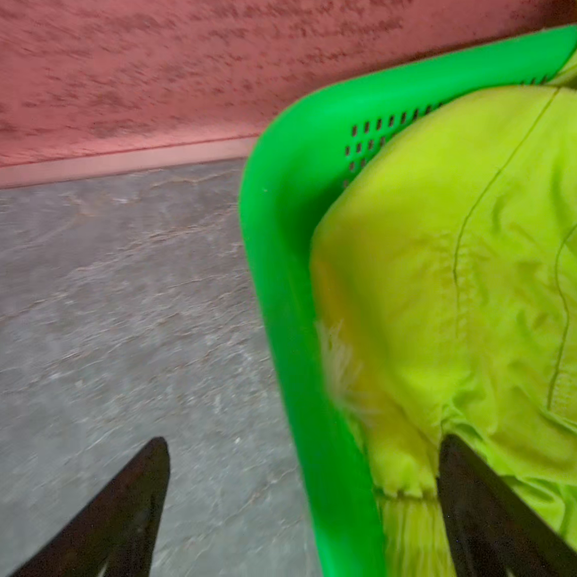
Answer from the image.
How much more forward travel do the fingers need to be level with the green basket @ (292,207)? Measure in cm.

11 centimetres.

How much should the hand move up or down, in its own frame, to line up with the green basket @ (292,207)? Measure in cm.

3 centimetres up.

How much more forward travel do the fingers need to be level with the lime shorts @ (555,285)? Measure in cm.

10 centimetres.

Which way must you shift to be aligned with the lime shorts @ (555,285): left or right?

Right.

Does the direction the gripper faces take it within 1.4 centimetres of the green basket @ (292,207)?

No.

